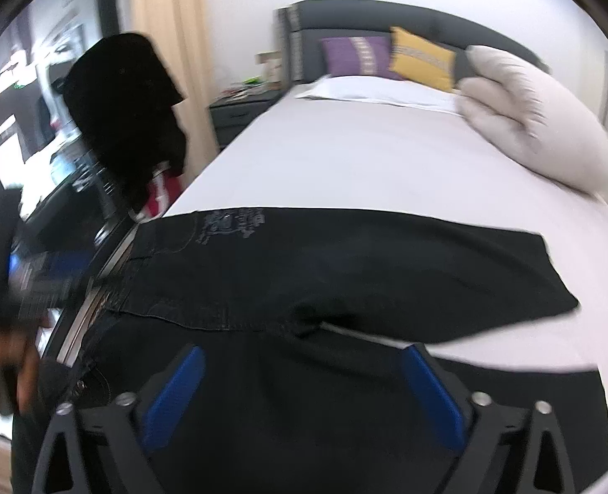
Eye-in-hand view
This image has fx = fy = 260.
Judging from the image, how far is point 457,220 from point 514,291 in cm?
about 13.5 centimeters
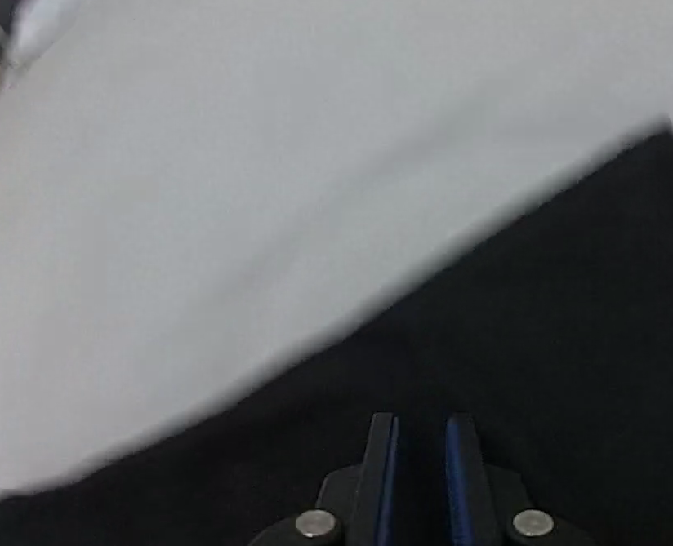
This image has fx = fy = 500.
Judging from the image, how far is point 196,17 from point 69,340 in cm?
about 26.7 centimeters
